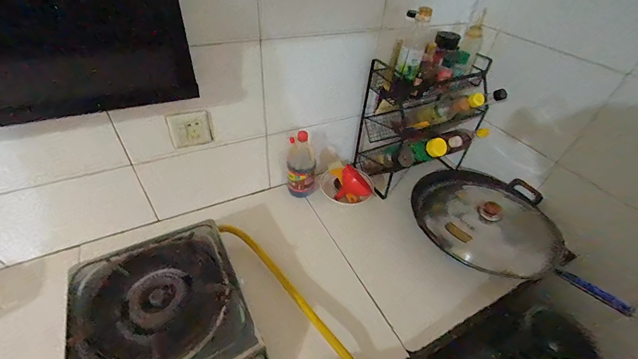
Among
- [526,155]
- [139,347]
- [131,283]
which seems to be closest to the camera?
[139,347]

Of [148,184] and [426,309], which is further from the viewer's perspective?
[426,309]

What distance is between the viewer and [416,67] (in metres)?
0.73

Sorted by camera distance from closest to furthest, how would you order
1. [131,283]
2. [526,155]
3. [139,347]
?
[139,347]
[131,283]
[526,155]

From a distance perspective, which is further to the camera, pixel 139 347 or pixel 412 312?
pixel 412 312

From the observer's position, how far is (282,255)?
760mm

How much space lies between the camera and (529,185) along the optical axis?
2.791ft

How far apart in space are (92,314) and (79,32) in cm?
49.4

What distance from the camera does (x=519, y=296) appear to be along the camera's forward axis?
69.6 centimetres

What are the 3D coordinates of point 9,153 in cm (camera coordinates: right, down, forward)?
(-65.3, -5.5, 61.4)

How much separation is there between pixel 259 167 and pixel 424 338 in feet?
2.36

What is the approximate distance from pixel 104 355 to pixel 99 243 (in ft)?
1.23

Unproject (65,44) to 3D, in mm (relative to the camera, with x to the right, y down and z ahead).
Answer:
(-437, -233, 501)

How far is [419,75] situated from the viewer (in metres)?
0.76

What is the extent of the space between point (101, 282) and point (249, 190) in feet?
1.41

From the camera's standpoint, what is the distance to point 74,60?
20.39 inches

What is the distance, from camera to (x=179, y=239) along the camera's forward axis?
645mm

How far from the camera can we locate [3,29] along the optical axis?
0.46 meters

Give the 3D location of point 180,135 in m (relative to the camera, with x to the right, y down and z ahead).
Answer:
(-0.326, -0.104, 0.685)

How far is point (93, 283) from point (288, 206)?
49.1 centimetres

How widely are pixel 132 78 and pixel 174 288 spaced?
41.3cm

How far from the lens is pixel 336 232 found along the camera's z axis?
965 millimetres
